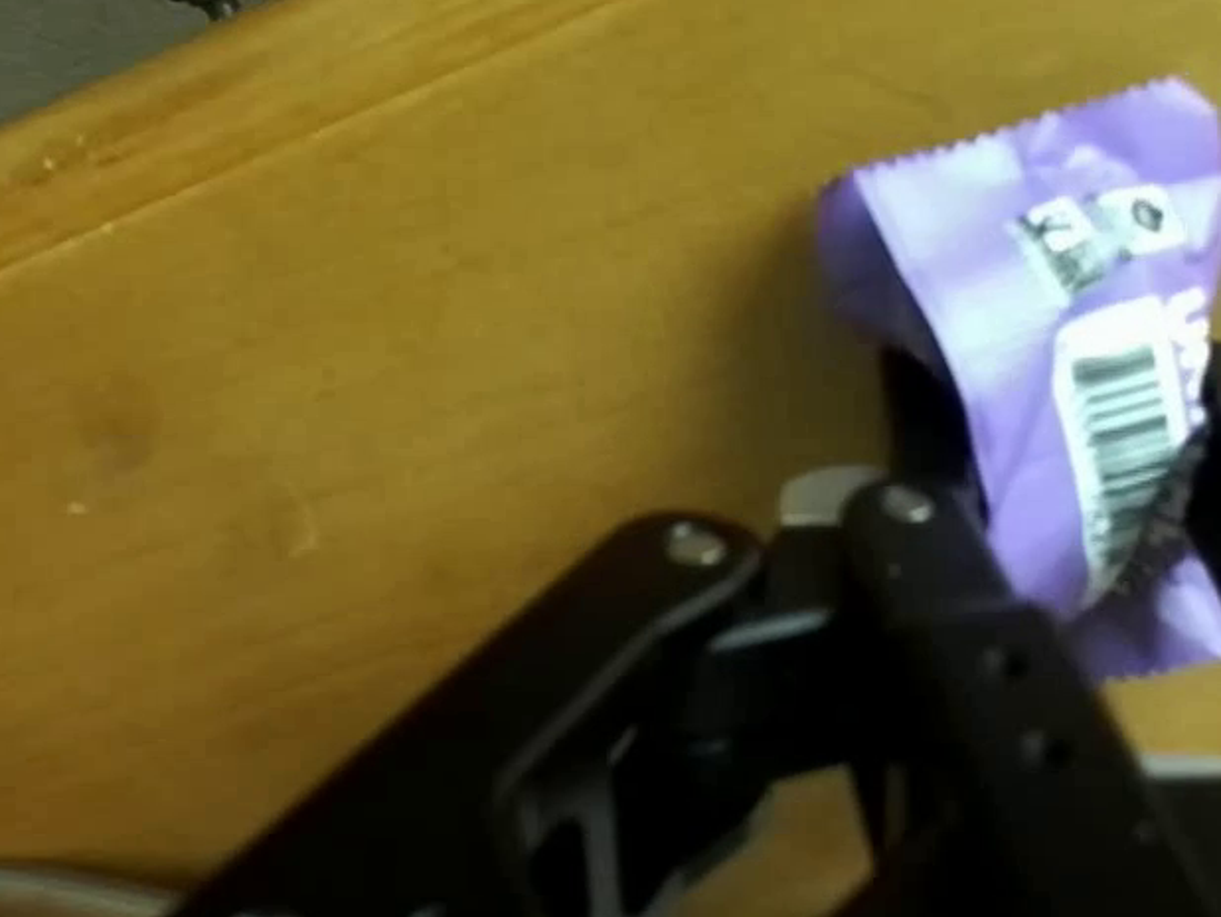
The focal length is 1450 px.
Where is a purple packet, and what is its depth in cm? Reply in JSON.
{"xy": [1020, 246], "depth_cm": 14.2}
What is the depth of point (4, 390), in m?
0.182
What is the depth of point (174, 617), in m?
0.194
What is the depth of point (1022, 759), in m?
0.088
